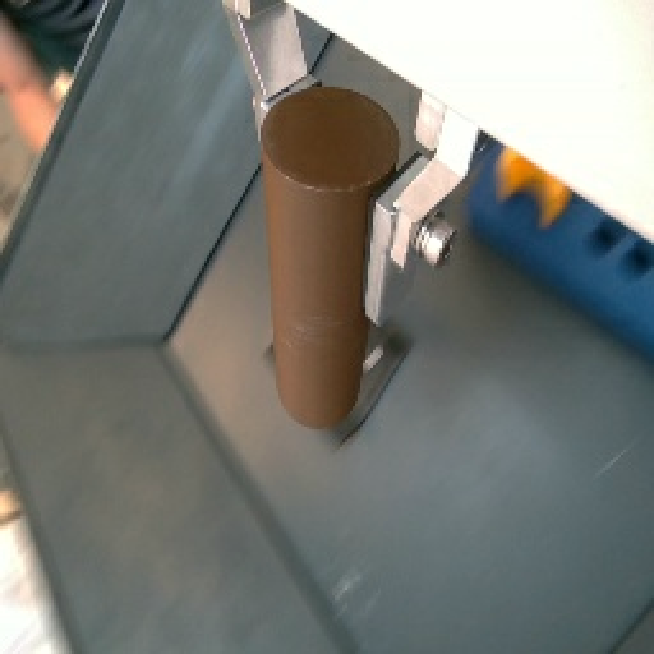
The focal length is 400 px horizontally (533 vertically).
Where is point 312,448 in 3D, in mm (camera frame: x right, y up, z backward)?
(-8, -105, -459)

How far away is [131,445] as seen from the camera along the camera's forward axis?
491 mm

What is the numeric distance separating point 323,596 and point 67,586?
267 millimetres

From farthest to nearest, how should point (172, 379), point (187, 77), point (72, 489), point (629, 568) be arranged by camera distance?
point (172, 379) → point (187, 77) → point (72, 489) → point (629, 568)

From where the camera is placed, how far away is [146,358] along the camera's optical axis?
0.558 m

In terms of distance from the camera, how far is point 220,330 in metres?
0.534

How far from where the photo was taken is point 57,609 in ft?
1.313

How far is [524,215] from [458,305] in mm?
92

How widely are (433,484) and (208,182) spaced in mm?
387

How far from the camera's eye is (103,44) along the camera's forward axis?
462mm

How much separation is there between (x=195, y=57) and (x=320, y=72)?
15.4 centimetres

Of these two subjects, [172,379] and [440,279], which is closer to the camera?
[440,279]

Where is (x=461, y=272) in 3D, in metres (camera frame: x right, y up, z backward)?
(0.145, 0.042, -0.407)

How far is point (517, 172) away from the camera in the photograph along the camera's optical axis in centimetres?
32.2

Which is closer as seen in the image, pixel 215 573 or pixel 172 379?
pixel 215 573

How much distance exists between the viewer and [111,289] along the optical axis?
54.2cm

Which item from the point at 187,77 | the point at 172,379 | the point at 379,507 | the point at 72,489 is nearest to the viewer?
the point at 379,507

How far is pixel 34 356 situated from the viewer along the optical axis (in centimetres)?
54.0

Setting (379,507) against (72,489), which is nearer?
(379,507)

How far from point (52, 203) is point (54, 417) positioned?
0.204m

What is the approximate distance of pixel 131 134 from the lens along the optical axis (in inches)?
19.42

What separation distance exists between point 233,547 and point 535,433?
0.326m

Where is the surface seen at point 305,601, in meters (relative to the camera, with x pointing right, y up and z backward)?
(-0.016, -0.223, -0.429)
